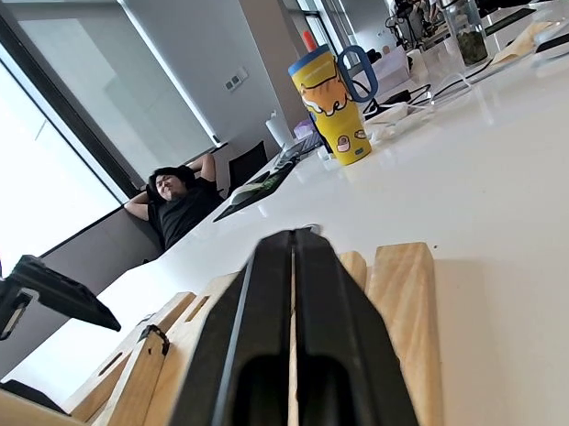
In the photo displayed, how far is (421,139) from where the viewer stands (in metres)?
0.43

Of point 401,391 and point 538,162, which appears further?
point 538,162

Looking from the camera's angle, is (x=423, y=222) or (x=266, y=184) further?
(x=266, y=184)

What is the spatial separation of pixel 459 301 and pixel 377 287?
0.04 meters

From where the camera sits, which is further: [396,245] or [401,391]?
[396,245]

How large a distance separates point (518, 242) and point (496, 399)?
0.333 ft

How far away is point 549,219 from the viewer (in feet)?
0.56

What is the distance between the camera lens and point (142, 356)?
0.22 metres

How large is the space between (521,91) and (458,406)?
438mm

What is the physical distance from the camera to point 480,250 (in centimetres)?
17.9

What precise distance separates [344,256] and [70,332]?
27.30 inches

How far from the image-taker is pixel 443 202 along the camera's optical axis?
25.2cm

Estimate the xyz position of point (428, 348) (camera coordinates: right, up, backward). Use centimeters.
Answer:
(6.5, -6.1, -12.3)

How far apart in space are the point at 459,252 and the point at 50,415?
9.27 inches

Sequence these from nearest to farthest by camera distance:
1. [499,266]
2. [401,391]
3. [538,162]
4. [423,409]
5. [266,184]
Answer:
[401,391]
[423,409]
[499,266]
[538,162]
[266,184]

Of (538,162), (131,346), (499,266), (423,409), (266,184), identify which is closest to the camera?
(423,409)

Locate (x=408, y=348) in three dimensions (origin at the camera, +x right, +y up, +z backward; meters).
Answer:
(0.057, -0.063, -0.125)

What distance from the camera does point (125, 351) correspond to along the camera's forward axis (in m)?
0.30

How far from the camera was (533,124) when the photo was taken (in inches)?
11.21

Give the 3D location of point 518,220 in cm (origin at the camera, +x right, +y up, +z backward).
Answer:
(15.5, -0.5, -18.4)

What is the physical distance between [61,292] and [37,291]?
0.62 inches

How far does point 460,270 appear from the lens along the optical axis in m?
0.17

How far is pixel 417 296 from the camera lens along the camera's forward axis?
0.489 ft
